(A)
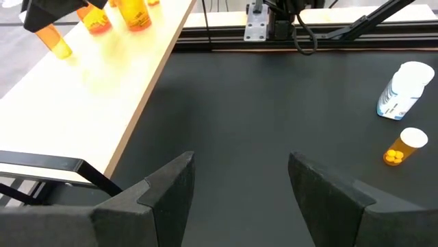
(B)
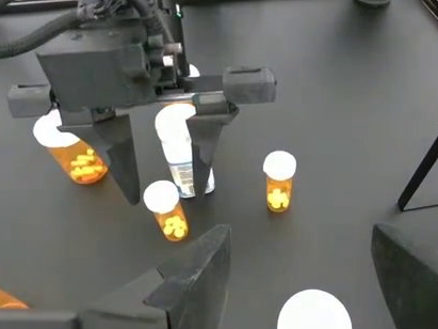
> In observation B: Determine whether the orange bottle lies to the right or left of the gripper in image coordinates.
right
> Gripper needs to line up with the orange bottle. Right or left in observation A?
left
